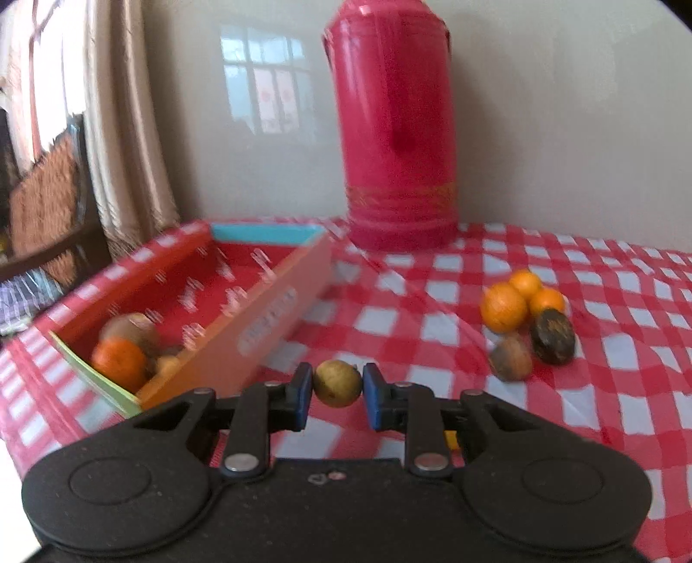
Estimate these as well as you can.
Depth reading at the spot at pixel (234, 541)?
3.6 cm

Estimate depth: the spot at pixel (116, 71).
44.6 cm

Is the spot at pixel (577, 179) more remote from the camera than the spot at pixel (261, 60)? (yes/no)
no

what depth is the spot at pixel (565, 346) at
17.8 cm

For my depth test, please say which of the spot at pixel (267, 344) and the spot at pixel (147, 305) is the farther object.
the spot at pixel (147, 305)

